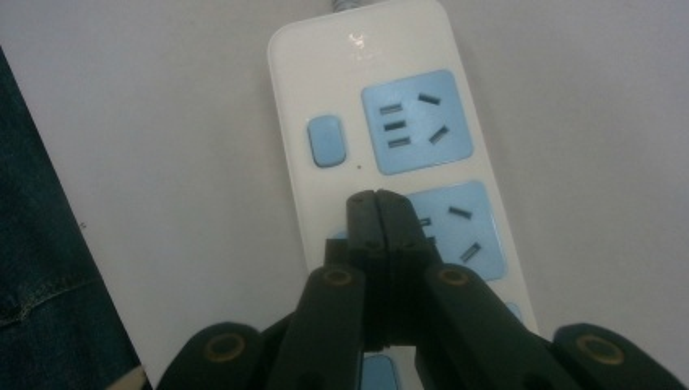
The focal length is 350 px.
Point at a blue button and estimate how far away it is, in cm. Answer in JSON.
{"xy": [325, 137], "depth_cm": 12.5}
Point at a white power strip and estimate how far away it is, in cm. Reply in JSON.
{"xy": [379, 119], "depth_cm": 12.5}
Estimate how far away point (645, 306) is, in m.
0.139
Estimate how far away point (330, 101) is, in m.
0.127
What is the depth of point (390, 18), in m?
0.132
